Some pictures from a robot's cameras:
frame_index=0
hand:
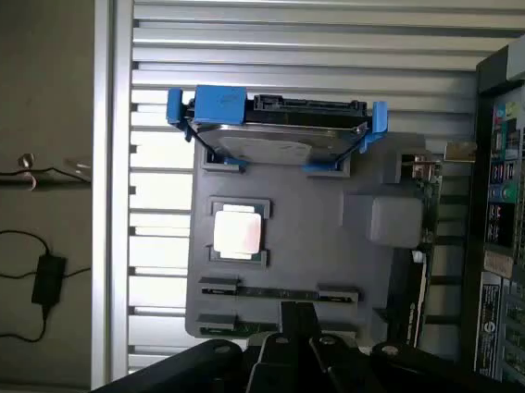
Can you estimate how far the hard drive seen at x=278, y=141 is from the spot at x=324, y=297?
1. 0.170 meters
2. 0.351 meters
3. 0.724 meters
1.
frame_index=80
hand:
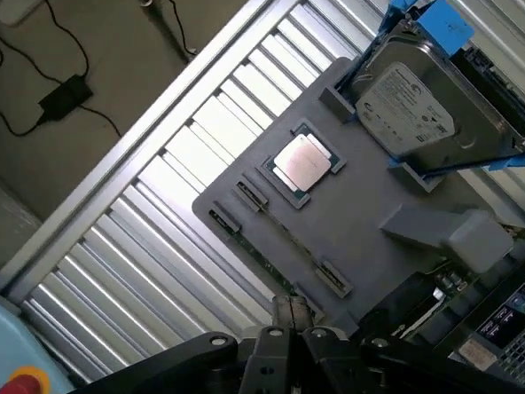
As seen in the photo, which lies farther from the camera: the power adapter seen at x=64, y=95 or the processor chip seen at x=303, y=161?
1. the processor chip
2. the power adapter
2.
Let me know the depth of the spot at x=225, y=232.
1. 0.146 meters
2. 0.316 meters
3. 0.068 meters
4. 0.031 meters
2.
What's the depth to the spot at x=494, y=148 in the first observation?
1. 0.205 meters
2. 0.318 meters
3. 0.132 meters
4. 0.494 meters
2.
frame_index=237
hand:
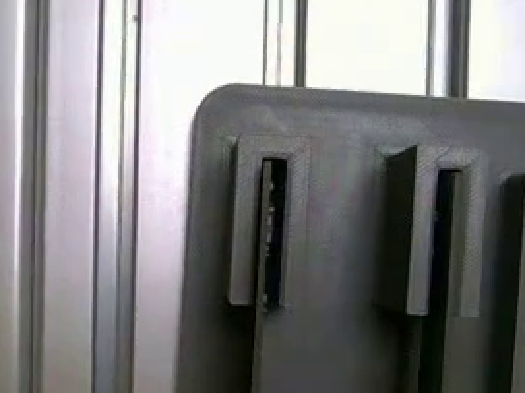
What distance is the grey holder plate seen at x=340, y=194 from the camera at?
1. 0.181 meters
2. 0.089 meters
1.
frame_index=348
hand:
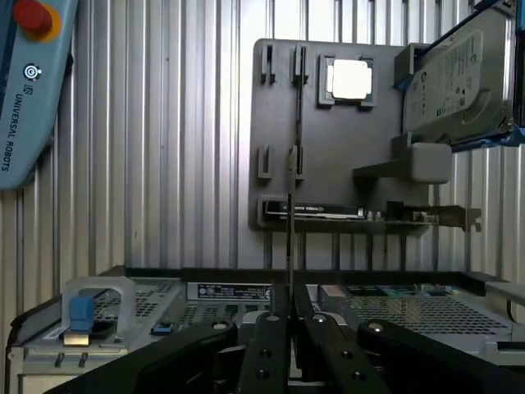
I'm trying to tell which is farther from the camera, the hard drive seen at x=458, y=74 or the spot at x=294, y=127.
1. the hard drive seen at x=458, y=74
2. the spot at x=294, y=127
2.
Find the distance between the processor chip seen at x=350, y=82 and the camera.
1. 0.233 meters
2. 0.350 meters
2.
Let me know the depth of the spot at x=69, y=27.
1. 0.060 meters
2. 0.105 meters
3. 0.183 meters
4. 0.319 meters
4.
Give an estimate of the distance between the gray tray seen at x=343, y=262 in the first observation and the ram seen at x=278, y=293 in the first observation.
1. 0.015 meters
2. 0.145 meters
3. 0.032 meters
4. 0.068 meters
4.
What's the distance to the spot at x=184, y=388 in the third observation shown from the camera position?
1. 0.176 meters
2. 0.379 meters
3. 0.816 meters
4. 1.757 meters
1.
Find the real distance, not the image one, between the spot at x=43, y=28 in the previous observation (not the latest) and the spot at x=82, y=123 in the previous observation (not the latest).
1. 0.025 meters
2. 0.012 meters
1.
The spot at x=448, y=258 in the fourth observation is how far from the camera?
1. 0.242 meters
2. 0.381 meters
2.
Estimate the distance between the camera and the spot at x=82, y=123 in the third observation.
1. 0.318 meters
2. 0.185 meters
2.
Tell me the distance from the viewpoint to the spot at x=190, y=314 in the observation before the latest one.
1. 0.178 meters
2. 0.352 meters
1.
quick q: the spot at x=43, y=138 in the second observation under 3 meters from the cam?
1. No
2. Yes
2.
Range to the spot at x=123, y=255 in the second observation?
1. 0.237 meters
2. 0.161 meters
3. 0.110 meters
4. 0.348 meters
4.
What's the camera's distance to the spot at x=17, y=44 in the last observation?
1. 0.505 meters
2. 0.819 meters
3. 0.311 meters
3.
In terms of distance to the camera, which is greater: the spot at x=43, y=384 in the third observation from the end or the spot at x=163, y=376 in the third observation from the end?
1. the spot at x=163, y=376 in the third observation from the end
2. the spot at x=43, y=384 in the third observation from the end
2.
